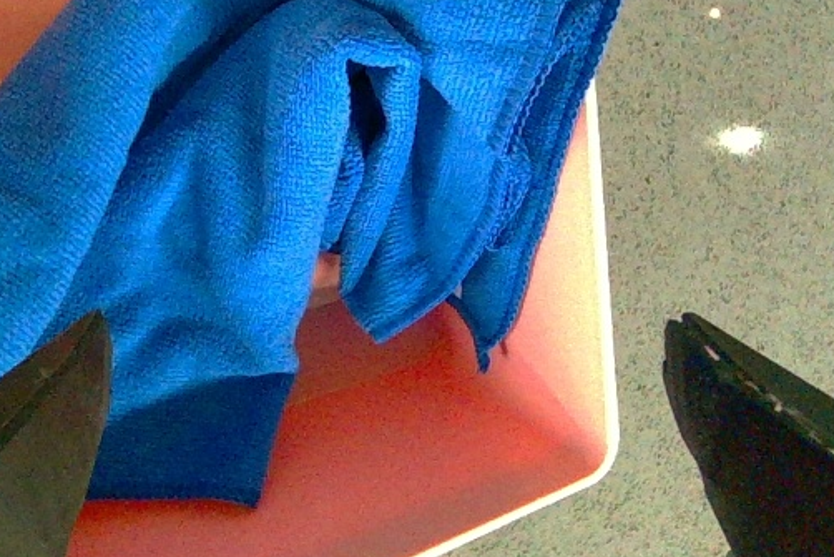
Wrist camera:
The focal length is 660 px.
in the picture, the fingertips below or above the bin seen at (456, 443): above
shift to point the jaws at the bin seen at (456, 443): 0.038 m to the right; 0.125 m down
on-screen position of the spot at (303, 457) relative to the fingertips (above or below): below
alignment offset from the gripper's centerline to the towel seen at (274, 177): 0.022 m to the left; 0.022 m down
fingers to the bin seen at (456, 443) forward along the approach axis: 0.079 m
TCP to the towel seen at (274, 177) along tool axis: 0.087 m
